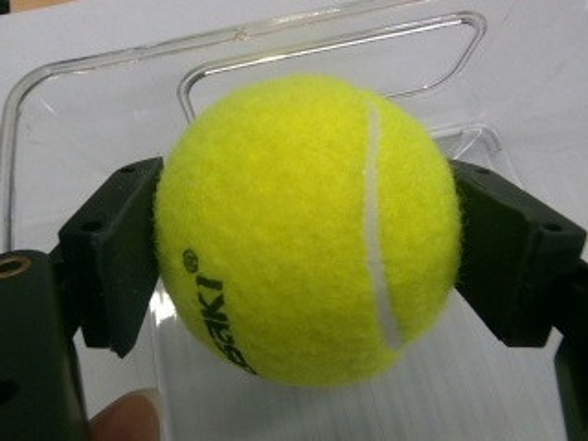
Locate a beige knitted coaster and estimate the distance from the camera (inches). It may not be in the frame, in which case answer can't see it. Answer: can't see it
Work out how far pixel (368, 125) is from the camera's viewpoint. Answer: 3.0 inches
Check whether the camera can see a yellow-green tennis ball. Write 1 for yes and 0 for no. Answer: 1
